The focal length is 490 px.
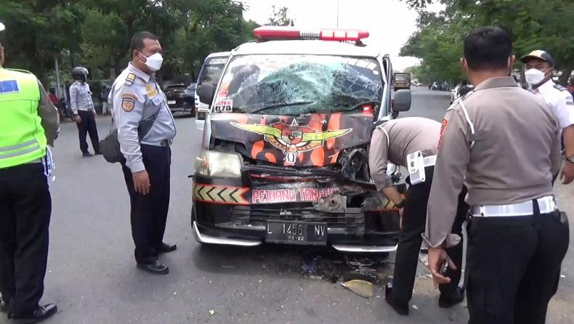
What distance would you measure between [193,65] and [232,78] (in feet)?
87.5

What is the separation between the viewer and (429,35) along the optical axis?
120ft

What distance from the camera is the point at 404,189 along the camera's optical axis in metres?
3.91

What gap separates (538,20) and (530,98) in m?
7.66

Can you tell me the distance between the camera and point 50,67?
65.2ft

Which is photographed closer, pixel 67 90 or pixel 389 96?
pixel 389 96

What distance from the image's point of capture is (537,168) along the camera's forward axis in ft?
7.11

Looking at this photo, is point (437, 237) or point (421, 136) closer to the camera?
point (437, 237)

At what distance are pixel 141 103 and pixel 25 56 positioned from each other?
17007 millimetres

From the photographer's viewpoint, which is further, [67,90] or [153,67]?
[67,90]

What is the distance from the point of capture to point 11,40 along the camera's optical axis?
17.2m

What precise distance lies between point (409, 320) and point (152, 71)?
2.68 m

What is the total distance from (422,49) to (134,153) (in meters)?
42.8

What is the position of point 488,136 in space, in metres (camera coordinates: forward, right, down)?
(2.13, 0.87, -0.11)

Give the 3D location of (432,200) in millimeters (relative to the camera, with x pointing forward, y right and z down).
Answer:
(2254, 667, 175)

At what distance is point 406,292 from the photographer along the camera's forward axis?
11.2 ft

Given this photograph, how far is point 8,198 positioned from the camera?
3.05 metres

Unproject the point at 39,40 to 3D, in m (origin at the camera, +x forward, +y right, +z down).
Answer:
(17.52, -8.80, -4.33)

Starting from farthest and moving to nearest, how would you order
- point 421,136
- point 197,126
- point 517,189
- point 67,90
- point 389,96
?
point 67,90, point 197,126, point 389,96, point 421,136, point 517,189

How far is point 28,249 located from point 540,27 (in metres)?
9.29

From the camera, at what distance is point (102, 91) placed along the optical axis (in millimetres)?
24734

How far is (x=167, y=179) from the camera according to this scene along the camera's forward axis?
13.5ft

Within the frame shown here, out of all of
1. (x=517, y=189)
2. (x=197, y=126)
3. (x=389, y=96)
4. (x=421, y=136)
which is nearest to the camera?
(x=517, y=189)
